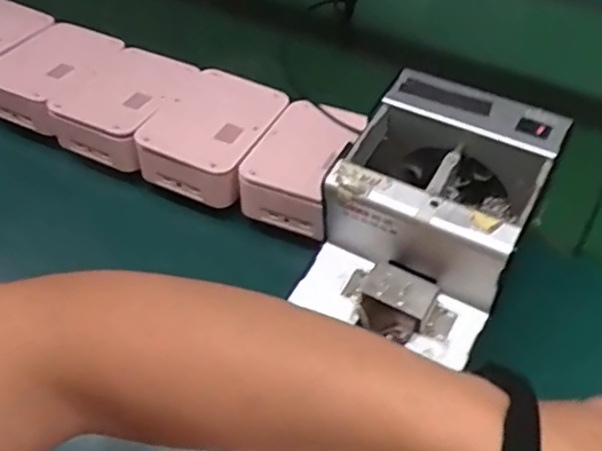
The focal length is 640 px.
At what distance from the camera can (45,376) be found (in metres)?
0.28

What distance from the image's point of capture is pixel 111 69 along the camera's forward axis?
0.63 metres

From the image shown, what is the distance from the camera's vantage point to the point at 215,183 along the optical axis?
0.56 m

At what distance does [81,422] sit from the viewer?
0.29 m

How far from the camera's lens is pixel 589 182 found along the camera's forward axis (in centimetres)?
59.5

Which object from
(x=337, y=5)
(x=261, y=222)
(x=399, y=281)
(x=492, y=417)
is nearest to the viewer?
(x=492, y=417)

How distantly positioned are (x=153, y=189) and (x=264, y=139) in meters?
0.12

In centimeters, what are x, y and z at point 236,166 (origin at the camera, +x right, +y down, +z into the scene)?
(-5.4, -4.9, 53.8)

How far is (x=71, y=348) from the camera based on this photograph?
0.918ft

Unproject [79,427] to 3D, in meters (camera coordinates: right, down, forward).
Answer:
(-0.102, 0.093, 0.295)

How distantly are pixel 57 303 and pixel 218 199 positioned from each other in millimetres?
287

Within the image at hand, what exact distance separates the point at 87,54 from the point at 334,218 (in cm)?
36.0

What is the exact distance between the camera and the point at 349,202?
406 millimetres

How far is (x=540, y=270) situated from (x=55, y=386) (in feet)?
1.34

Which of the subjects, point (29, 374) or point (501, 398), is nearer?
point (29, 374)

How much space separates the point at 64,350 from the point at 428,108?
0.938ft

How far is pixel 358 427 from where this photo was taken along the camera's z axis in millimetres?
298

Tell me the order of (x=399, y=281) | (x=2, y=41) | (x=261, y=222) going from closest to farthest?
(x=399, y=281), (x=261, y=222), (x=2, y=41)

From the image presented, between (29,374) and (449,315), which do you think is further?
(449,315)

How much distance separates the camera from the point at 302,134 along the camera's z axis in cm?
57.9

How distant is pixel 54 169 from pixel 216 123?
0.678 feet

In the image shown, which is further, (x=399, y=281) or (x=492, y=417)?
(x=399, y=281)

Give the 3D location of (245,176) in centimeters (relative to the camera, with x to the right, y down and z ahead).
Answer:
(-4.5, -4.0, 52.2)
